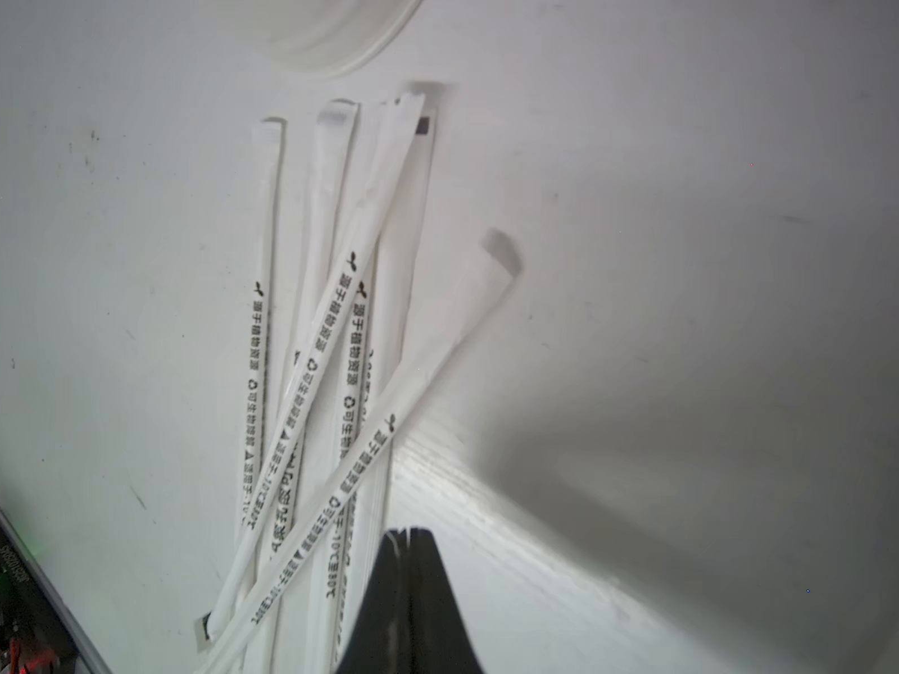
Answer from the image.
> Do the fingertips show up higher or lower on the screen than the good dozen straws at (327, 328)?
lower
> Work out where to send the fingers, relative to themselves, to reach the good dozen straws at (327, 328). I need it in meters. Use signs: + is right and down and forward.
(-0.027, -0.031, 0.056)
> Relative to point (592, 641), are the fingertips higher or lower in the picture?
higher
